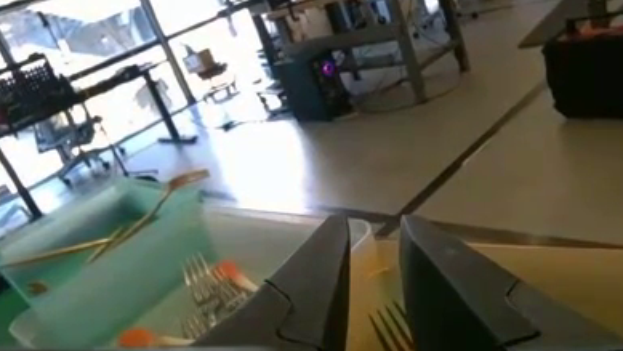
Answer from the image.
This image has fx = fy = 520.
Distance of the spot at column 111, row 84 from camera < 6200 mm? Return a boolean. True
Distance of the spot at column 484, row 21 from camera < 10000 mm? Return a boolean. True
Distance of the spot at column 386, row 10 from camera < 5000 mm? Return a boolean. True
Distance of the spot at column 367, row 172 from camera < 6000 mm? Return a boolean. True
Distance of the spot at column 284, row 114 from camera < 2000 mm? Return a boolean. False
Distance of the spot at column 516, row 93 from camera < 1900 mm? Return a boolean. False
